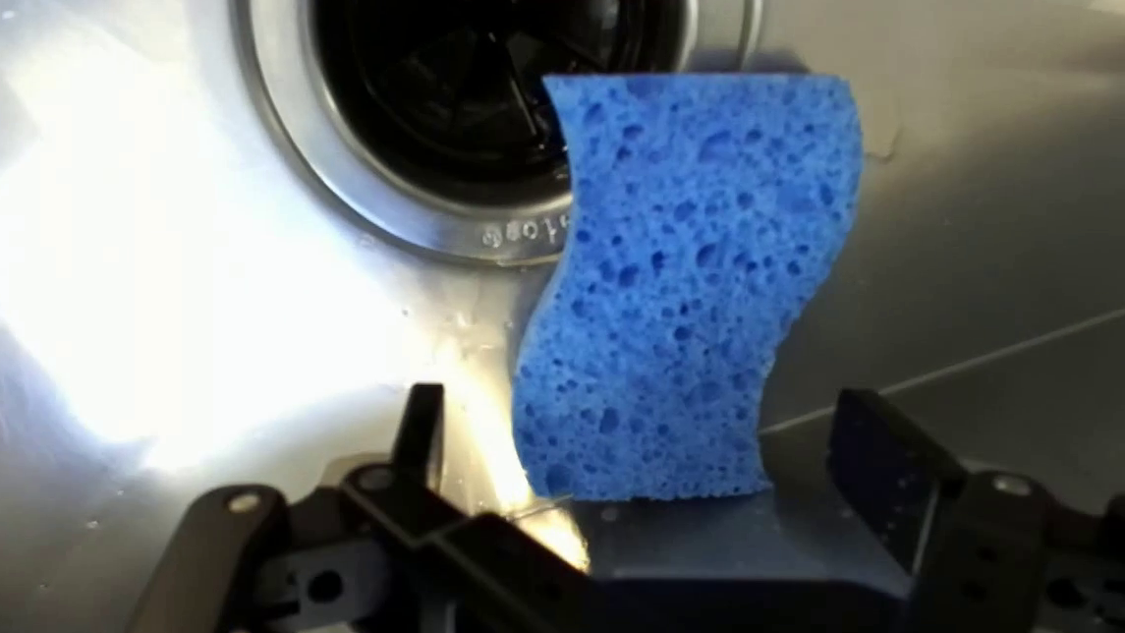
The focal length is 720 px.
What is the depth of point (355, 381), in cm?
21.2
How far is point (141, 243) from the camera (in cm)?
18.6
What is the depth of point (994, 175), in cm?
18.9
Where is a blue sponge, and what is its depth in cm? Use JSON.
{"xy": [716, 157], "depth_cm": 16.2}
